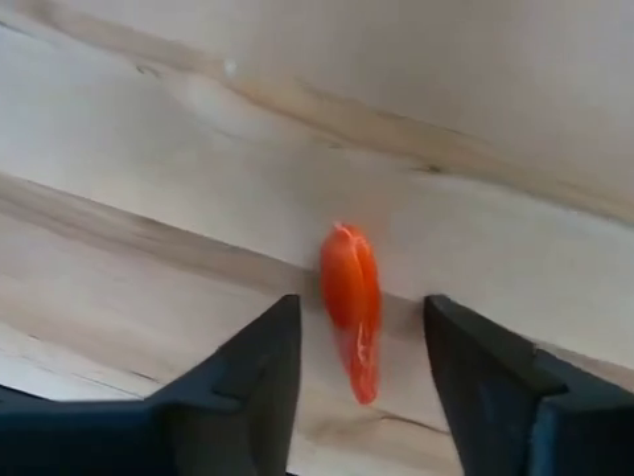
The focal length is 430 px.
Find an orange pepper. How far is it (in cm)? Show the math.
Position in the image: (348, 265)
Edges: (331, 315), (380, 311)
Span in pixels = √((380 - 331)² + (315 - 311)²) = 49 px
Actual span ≈ 1.2 cm
Depth = focal length · actual span / span in pixels = 430 · 1.2 / 49 = 10.5 cm
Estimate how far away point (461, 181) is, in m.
0.09
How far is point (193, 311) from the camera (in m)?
0.12
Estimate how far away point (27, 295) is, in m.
0.13
